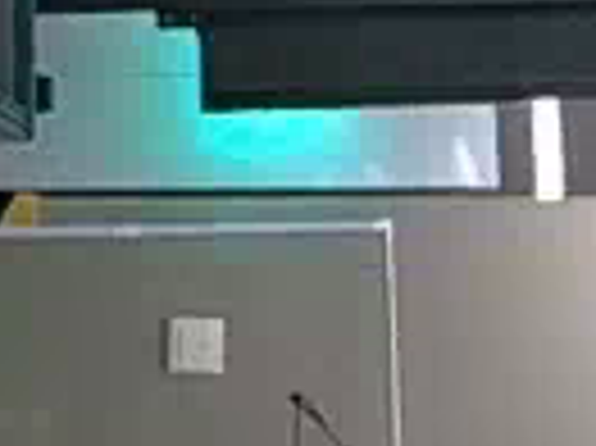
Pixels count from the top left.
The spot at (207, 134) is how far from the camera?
2.37 m.

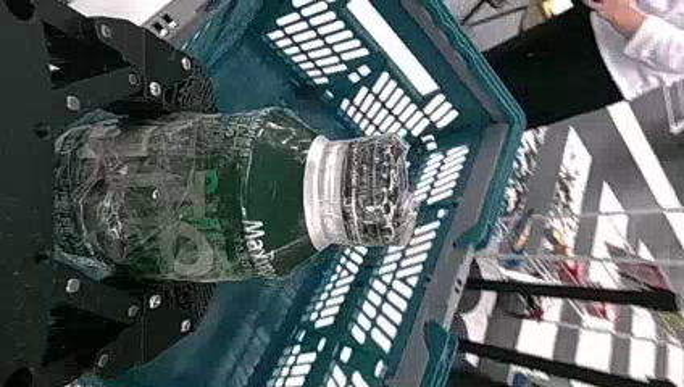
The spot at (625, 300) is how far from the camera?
1.29 m.

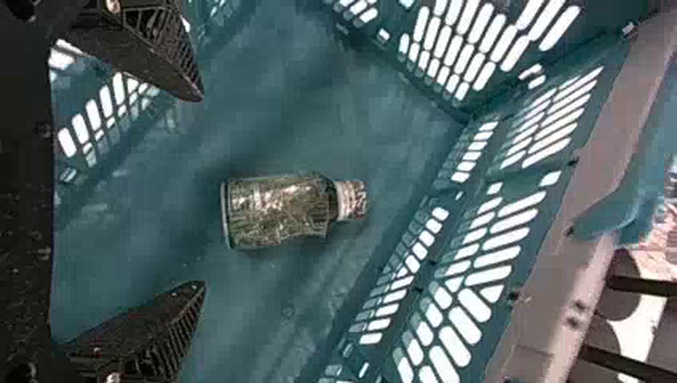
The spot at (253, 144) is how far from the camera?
0.36 m.

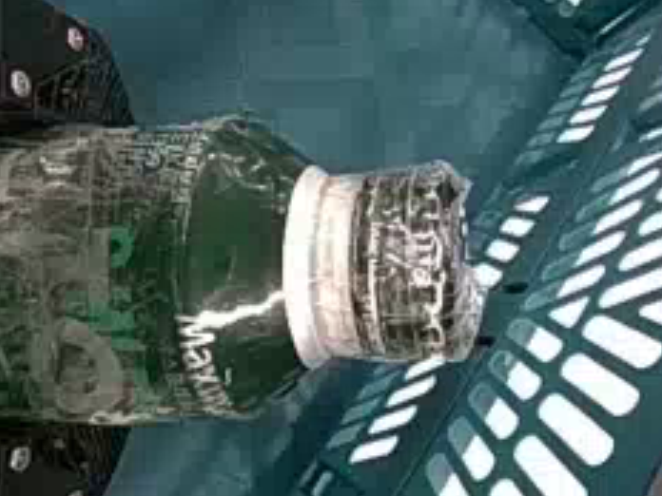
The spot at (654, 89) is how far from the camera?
0.25 m.

